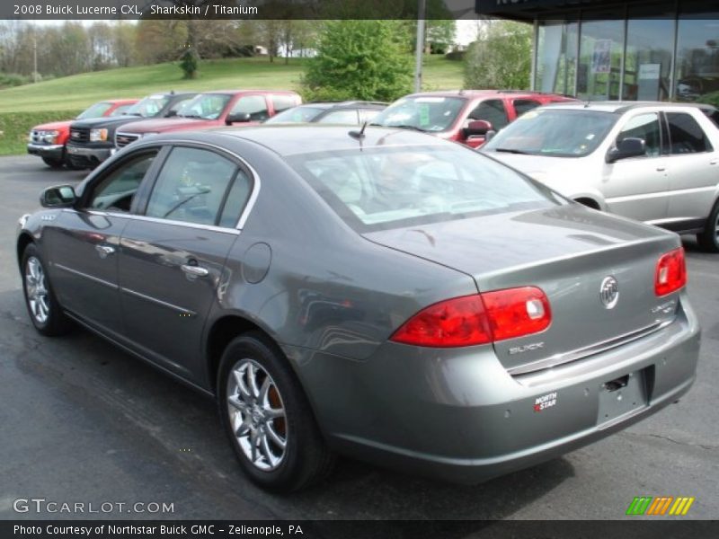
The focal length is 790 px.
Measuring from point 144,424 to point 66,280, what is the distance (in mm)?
1452

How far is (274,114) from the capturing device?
1692cm

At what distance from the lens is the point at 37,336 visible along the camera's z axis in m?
5.80

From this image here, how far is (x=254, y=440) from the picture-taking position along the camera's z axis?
3545 millimetres

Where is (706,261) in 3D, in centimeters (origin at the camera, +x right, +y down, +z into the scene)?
(375, -8, 851)

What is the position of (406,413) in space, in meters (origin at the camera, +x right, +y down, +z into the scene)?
(0.17, 0.52, 2.85)

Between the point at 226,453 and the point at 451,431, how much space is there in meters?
1.52

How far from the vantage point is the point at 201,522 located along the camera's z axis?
325 cm

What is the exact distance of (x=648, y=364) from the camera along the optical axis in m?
3.24

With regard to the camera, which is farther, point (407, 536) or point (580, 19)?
point (580, 19)

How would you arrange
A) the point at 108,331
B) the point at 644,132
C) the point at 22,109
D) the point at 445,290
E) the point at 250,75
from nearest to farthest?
the point at 445,290 → the point at 108,331 → the point at 644,132 → the point at 22,109 → the point at 250,75

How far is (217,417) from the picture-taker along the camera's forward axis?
432cm

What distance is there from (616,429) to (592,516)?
0.42 meters

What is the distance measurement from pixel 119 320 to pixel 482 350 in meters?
2.50

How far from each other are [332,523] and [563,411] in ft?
3.49

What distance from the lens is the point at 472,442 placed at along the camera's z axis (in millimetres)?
2779

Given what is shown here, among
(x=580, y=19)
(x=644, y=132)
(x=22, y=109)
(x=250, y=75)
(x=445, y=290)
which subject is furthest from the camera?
(x=250, y=75)

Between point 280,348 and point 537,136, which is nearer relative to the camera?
point 280,348

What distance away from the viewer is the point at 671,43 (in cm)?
1889

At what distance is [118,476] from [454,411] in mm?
1748

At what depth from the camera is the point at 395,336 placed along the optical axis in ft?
9.36

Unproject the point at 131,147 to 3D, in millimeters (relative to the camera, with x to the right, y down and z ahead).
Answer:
(-1392, -744, 4812)

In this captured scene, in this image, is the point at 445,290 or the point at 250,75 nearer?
the point at 445,290
